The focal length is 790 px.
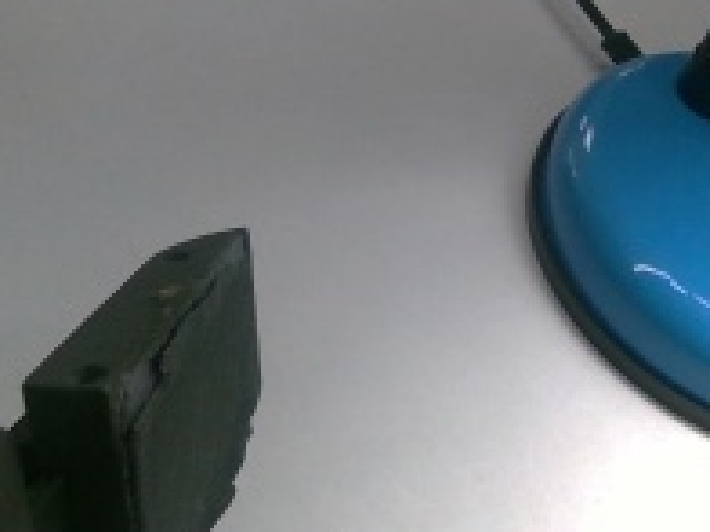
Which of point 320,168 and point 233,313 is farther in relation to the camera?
point 320,168

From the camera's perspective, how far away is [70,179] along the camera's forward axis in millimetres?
214

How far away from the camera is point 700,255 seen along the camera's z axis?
19.0cm

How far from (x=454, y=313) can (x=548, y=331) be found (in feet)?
0.083

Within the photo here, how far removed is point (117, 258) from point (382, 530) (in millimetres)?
92

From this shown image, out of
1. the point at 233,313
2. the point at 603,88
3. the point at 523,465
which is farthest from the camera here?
the point at 603,88

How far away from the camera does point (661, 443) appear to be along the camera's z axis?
0.183 meters

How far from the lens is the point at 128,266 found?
19.8 centimetres

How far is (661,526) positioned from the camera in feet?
0.557

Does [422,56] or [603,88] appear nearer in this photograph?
[603,88]

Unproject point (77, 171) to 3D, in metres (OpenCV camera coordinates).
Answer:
(-0.071, -0.025, 0.216)

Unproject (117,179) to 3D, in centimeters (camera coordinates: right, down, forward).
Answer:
(-6.1, -2.3, 21.6)

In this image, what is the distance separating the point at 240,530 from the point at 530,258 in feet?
0.345

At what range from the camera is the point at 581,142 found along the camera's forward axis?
0.213 meters

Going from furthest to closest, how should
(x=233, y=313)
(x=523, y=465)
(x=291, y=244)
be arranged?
1. (x=291, y=244)
2. (x=523, y=465)
3. (x=233, y=313)

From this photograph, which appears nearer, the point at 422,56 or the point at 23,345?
the point at 23,345

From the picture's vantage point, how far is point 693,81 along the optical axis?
0.224 m

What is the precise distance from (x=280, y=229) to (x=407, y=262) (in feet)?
0.113

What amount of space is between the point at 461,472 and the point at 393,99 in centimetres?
12.6

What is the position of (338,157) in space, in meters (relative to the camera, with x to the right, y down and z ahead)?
(-0.004, -0.032, 0.231)

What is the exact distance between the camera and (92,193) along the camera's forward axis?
212 mm

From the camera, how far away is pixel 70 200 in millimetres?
209
